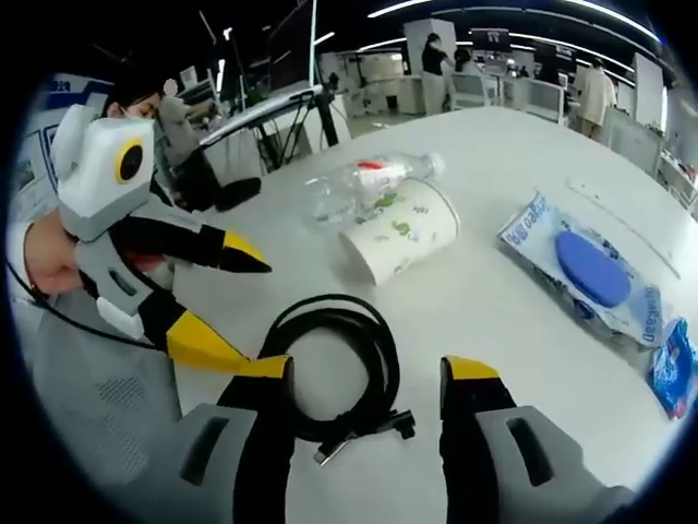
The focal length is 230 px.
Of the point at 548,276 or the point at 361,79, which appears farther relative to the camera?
the point at 361,79

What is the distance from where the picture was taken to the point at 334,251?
0.235 m

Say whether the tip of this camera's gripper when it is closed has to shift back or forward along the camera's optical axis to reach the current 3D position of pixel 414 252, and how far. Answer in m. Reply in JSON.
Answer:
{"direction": "forward", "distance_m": 0.042}

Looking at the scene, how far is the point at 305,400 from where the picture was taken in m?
0.133

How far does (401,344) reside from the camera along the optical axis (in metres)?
0.154

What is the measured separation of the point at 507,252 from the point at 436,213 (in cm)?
9.2

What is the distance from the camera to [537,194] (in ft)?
0.659

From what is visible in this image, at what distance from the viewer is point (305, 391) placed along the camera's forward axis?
0.138 m

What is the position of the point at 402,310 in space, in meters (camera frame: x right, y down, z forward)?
(0.032, 0.043, 0.173)

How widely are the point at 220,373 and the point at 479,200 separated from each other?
0.334 meters

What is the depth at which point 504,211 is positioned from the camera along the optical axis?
23.4cm

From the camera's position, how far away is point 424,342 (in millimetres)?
151

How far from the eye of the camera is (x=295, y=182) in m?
0.383

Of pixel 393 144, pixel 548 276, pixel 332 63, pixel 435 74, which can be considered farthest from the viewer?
pixel 332 63

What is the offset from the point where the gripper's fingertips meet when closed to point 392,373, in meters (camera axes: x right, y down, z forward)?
(0.007, 0.018, 0.000)

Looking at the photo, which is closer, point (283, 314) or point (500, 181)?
point (283, 314)

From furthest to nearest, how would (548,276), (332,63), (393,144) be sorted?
1. (332,63)
2. (393,144)
3. (548,276)

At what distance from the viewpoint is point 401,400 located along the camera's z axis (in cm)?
12.5

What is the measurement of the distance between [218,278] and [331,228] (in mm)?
151

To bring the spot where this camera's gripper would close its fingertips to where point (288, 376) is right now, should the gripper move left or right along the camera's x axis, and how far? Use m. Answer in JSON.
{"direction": "left", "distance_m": 0.043}

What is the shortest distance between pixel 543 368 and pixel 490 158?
0.352 metres

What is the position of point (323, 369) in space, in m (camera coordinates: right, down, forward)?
(-0.027, 0.082, 0.149)

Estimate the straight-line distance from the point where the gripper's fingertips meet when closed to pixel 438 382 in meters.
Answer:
0.048

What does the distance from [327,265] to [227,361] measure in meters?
0.139

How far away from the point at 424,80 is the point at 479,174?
11.111 ft

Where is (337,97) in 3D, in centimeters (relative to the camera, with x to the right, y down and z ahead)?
(-20.2, -131.8, 160.7)

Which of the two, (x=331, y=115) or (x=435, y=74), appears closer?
(x=331, y=115)
